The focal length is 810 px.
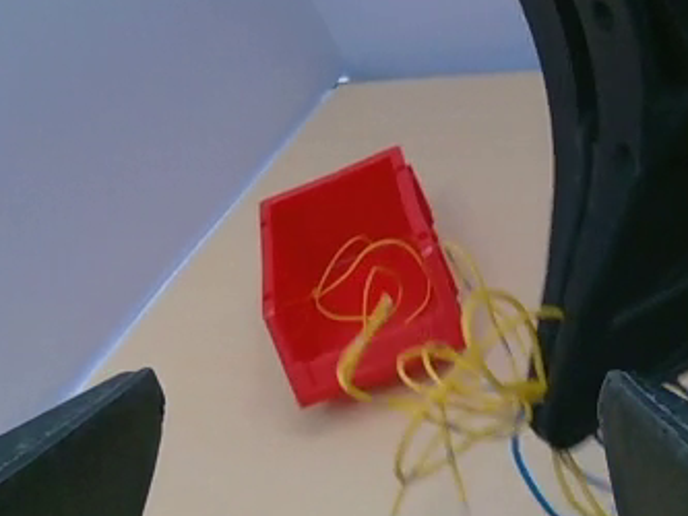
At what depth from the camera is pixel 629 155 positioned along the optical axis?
0.607 ft

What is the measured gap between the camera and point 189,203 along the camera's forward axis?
2.585 ft

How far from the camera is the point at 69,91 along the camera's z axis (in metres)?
0.69

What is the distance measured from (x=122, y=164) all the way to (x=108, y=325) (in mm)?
142

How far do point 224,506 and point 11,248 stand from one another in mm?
277

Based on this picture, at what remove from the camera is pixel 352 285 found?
639mm

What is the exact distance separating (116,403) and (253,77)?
0.75 meters

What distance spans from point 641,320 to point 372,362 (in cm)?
33.1

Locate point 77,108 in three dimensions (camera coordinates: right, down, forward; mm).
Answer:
(-218, -123, 691)

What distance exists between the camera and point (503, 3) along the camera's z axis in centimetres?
79.8

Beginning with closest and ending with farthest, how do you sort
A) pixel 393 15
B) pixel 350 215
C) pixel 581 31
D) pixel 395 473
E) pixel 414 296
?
1. pixel 581 31
2. pixel 395 473
3. pixel 414 296
4. pixel 350 215
5. pixel 393 15

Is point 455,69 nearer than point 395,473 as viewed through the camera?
No

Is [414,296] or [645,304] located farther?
[414,296]

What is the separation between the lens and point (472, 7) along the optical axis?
2.686ft

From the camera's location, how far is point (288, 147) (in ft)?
2.86

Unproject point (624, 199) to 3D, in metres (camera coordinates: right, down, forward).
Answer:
(0.066, -0.014, 0.185)

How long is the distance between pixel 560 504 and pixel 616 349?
25.8cm

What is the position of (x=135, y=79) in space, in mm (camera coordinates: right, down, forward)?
(-182, -156, 735)

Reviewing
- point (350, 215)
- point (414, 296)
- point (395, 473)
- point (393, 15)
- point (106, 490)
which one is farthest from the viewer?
point (393, 15)

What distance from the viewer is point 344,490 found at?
19.65 inches

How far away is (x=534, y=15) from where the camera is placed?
20.5cm

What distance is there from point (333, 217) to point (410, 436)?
21.0cm
